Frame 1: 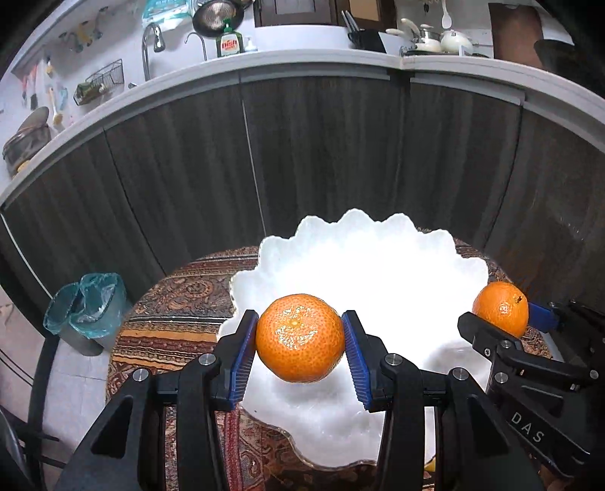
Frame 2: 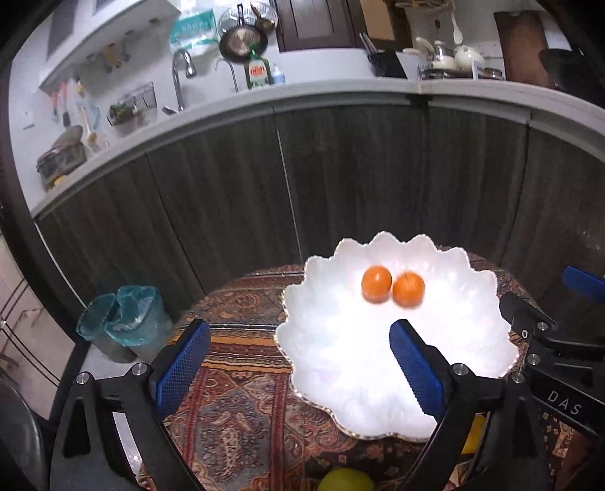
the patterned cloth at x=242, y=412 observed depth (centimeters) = 21.5
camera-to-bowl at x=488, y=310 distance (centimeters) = 21.9
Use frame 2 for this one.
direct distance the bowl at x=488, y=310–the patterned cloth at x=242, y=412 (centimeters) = 32.3
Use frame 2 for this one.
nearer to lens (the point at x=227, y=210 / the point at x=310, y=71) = point at x=227, y=210
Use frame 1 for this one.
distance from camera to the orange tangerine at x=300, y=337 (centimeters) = 9.7
